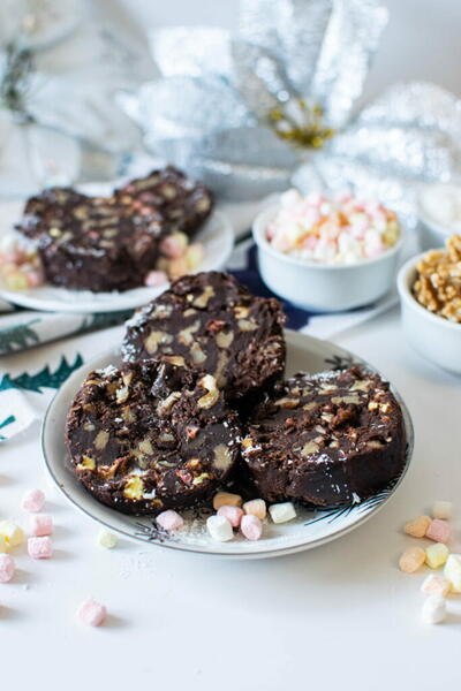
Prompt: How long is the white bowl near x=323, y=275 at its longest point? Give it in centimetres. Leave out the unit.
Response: 8.1

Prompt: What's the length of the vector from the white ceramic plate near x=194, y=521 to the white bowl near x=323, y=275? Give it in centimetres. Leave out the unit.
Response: 20.9

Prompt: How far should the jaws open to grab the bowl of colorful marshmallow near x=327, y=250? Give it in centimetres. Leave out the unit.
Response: 8.6

